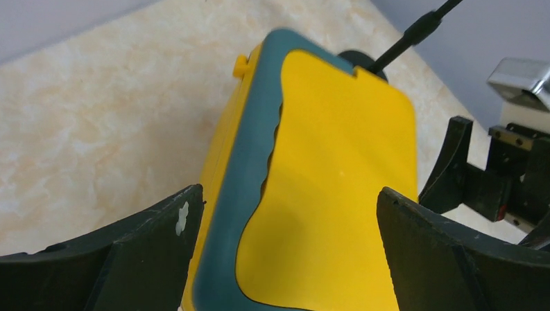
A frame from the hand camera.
Tell me how far into the scene point (408, 262) sits, measured from the camera. Give it in cm.

10.8 centimetres

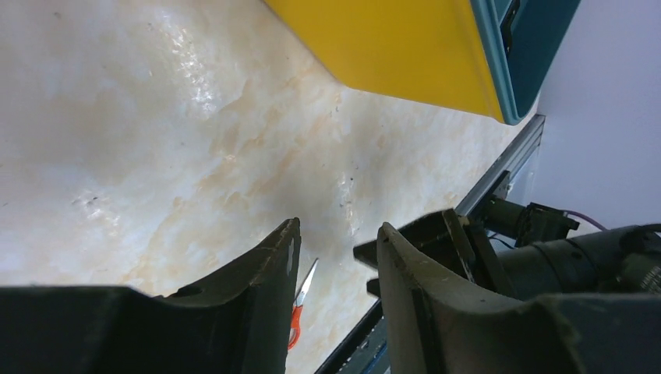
Tell me how far into the scene point (545, 72) sits, measured from the camera. Give it in cm.

19.0 centimetres

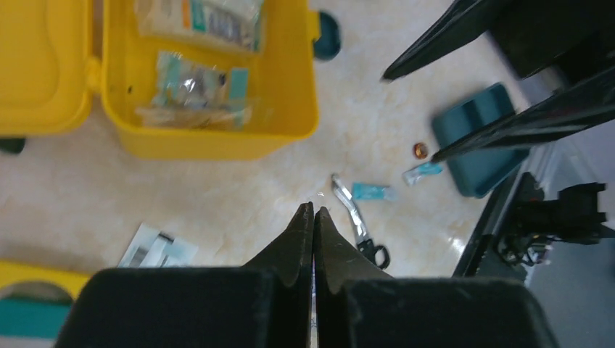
Tell me how far into the scene point (563, 282) sits, measured from the camera. Give it in cm.

62.8 centimetres

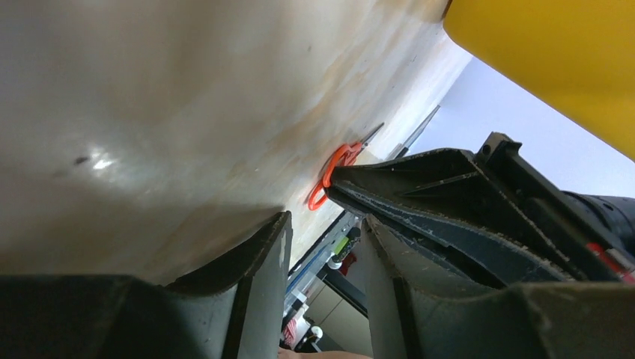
Tell me how far into the scene point (591, 274) sits, measured from the camera. Give it in cm.

12.7 centimetres

